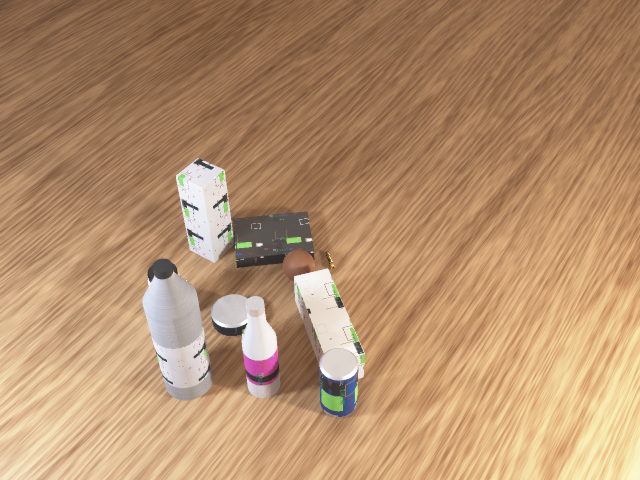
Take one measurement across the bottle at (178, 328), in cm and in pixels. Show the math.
Physical size ≈ 8.4 cm
Edges: (151, 334), (202, 324)
Apparent size = √((202 - 151)² + (334 - 324)²) = 52 px
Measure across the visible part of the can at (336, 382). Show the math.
Physical size ≈ 6.2 cm
Edges: (320, 382), (357, 382)
Apparent size = 357 - 320 = 37 px
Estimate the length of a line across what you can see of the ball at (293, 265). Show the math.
Physical size ≈ 6.5 cm
Edges: (283, 270), (312, 257)
Apparent size = √((312 - 283)² + (270 - 257)²) = 32 px
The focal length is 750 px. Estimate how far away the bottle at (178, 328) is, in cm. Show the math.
Distance = focal length · physical size / apparent size = 750 · 8.4 / 52 = 121.2 cm
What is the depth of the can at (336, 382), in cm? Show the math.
Distance = focal length · physical size / apparent size = 750 · 6.2 / 37 = 125.7 cm
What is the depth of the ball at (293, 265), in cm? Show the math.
Distance = focal length · physical size / apparent size = 750 · 6.5 / 32 = 152.3 cm
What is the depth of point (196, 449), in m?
1.28
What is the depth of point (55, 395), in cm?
136.2
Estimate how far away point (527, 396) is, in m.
1.35
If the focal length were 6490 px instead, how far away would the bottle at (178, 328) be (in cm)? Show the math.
Distance = focal length · physical size / apparent size = 6490 · 8.4 / 52 = 1048.4 cm
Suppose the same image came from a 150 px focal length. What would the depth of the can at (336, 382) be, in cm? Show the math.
Distance = focal length · physical size / apparent size = 150 · 6.2 / 37 = 25.1 cm
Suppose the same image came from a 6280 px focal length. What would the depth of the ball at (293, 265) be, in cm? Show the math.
Distance = focal length · physical size / apparent size = 6280 · 6.5 / 32 = 1275.6 cm
